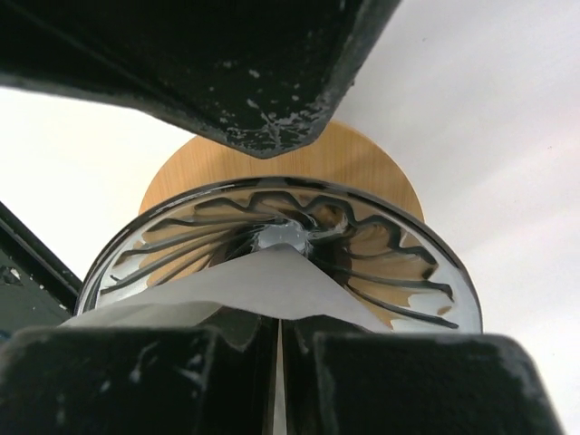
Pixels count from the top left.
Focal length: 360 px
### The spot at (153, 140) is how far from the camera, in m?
0.232m

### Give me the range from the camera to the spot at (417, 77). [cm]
21.6cm

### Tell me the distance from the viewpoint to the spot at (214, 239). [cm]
12.0cm

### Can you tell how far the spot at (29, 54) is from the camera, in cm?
3.3cm

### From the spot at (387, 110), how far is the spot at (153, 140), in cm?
15.2cm

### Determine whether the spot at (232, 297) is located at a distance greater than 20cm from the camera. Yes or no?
no

